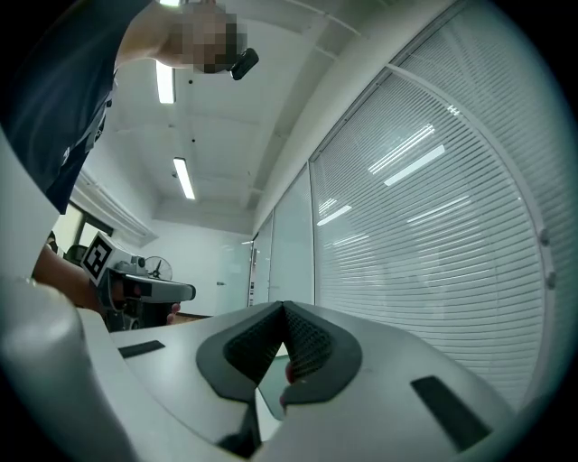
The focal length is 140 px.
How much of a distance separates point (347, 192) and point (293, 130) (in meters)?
1.72

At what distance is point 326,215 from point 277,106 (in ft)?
5.00

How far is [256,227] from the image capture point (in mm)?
3345

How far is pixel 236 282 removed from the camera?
325.7 centimetres

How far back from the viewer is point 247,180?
2.89m

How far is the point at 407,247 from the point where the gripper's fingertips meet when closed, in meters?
0.54

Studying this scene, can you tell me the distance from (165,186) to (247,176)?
2.22 meters

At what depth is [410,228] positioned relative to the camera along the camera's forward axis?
40.5 centimetres

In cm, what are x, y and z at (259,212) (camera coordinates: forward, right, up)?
(329.4, -70.2, 47.4)

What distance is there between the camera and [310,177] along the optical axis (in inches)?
46.95

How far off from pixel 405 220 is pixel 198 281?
12.489ft

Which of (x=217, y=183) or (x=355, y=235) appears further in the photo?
(x=217, y=183)

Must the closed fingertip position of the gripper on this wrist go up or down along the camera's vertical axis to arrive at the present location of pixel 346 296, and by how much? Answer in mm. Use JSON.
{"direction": "down", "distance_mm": 296}

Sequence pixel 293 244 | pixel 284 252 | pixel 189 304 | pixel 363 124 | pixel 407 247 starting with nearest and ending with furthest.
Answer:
pixel 407 247 < pixel 363 124 < pixel 293 244 < pixel 284 252 < pixel 189 304

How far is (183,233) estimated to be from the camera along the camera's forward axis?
9.962 feet

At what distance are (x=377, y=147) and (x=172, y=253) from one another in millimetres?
4122

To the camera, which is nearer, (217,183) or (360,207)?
(360,207)

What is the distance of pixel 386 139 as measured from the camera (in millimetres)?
514

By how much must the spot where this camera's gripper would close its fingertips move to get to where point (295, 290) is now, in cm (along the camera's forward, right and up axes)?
(103.5, 7.4, -46.0)

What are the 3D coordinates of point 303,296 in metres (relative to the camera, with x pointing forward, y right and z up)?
(1.005, 0.123, -0.507)

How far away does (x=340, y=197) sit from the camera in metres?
0.82

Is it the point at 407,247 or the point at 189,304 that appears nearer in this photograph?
the point at 407,247

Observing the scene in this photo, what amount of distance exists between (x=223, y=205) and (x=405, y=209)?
407.3cm

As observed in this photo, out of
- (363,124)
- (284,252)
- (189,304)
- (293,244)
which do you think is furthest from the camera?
(189,304)

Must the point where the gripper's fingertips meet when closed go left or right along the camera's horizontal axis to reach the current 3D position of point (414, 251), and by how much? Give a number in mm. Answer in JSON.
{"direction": "right", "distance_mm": 453}

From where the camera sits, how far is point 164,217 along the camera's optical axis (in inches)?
114.50

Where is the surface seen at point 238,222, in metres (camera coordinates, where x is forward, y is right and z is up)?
(3.761, -1.407, 0.266)
